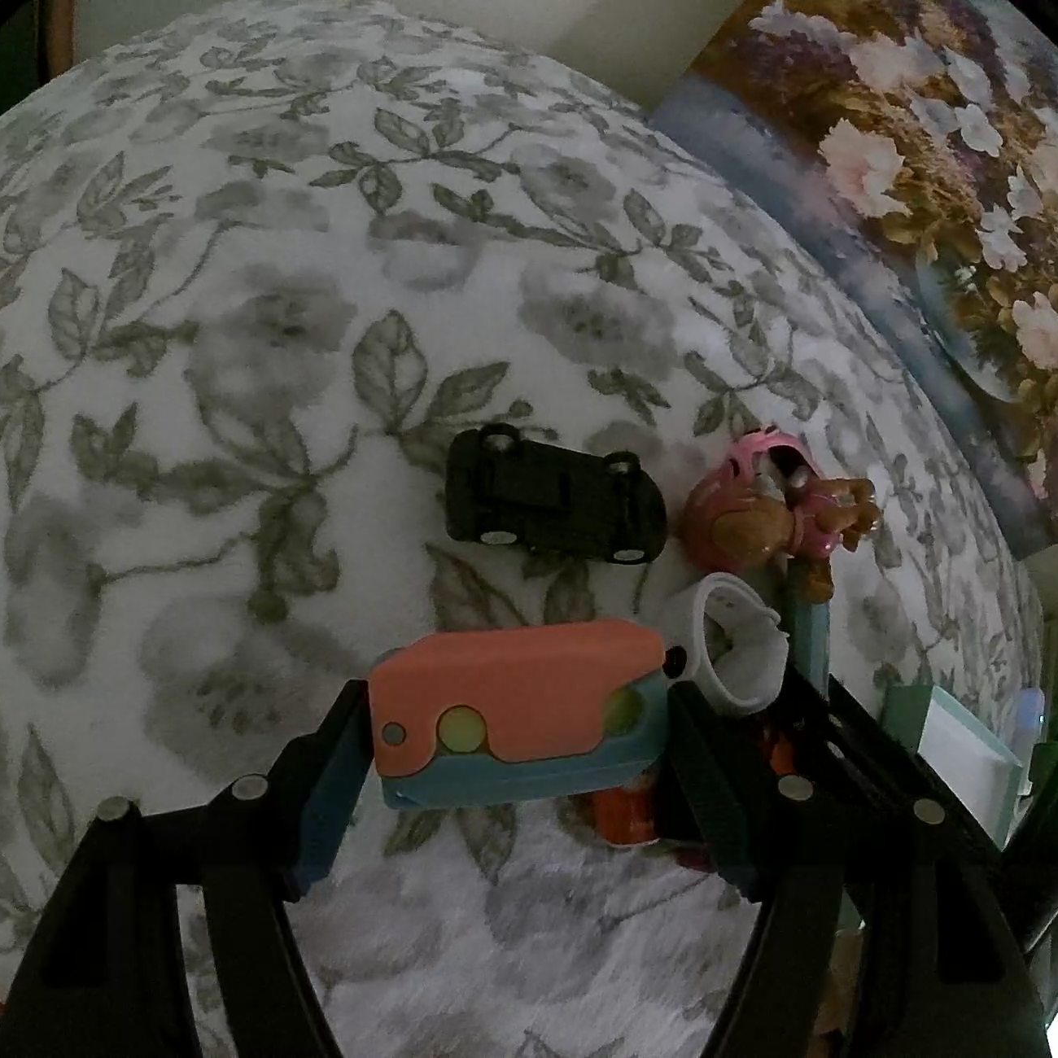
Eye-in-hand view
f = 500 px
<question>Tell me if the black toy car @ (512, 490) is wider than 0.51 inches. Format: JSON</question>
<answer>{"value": true}</answer>
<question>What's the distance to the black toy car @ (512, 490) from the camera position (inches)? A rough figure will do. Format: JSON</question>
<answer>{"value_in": 5}</answer>
